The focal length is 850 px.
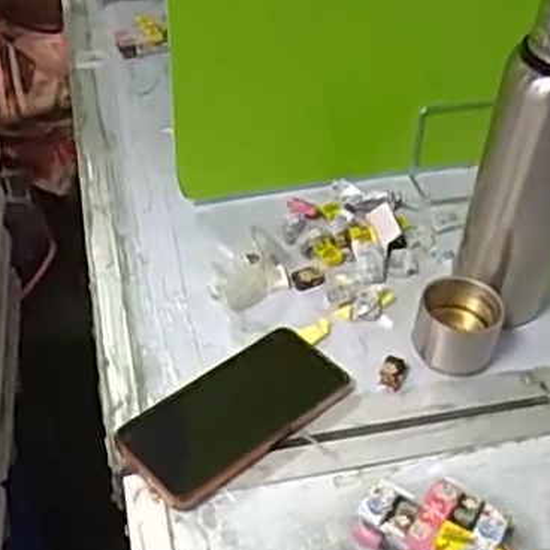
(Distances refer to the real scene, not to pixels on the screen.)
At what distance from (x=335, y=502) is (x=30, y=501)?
0.822 meters

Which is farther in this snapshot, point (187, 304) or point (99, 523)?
point (99, 523)

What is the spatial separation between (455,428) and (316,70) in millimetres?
477

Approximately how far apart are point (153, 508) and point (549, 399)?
0.303 meters

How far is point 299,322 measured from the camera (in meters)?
0.677

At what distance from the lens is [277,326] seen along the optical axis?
668 millimetres

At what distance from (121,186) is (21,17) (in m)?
0.604

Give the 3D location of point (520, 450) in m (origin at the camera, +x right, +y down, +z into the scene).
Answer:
(0.174, 0.125, 0.603)

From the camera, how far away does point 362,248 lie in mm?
734

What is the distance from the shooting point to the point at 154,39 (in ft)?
3.101

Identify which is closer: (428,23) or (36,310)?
(428,23)

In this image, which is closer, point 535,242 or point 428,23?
point 535,242

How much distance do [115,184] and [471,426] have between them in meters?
0.388

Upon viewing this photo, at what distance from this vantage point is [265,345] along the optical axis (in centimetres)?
65.5

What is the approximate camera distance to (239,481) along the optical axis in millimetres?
575

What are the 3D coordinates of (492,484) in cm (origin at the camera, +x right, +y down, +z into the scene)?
(14.9, 14.4, 58.3)

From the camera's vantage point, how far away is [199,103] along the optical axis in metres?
0.932

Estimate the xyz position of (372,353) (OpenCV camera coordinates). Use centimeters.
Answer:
(7.6, 6.1, 65.7)

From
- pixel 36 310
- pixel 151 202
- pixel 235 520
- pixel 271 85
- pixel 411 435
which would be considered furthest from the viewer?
pixel 36 310

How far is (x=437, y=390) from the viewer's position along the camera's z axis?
638mm

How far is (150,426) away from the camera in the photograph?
0.593m

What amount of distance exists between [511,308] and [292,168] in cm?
45.8

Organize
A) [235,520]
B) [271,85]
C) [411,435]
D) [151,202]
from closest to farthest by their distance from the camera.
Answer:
[235,520], [411,435], [151,202], [271,85]
